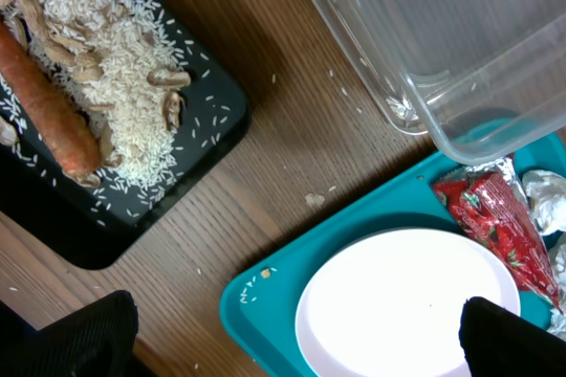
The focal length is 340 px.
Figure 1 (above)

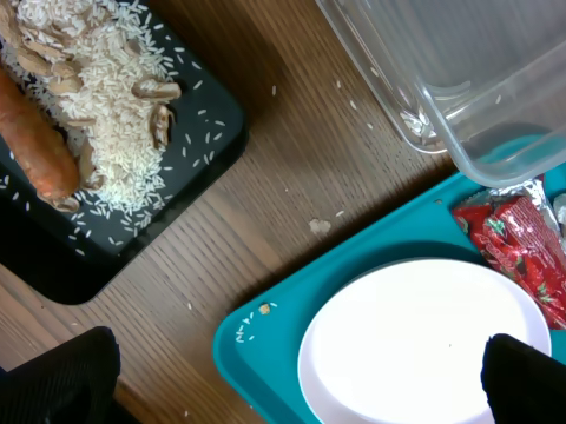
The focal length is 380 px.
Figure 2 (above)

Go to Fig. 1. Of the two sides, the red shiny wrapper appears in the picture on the right.
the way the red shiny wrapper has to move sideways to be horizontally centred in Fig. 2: left.
